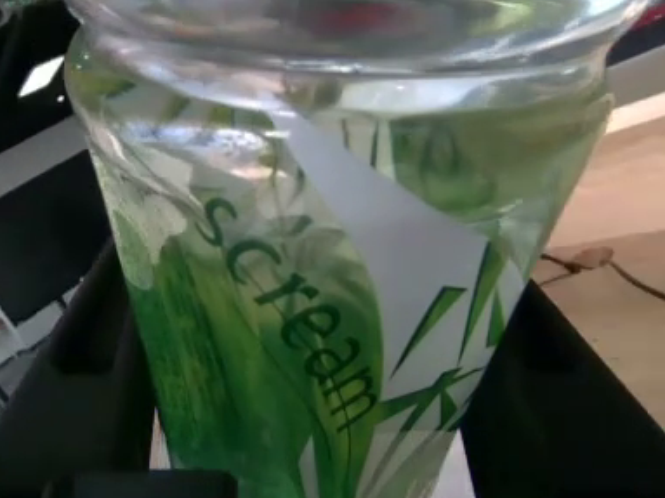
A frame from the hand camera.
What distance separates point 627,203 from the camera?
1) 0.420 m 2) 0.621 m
2) 0.621 m

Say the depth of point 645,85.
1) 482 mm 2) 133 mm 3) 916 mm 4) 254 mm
1) 482 mm

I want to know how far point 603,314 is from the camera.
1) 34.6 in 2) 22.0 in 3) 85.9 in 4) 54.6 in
2) 22.0 in

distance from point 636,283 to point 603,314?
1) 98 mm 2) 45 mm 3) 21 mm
2) 45 mm

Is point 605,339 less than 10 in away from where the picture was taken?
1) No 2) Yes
1) No

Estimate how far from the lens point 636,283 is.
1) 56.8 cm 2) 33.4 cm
1) 56.8 cm

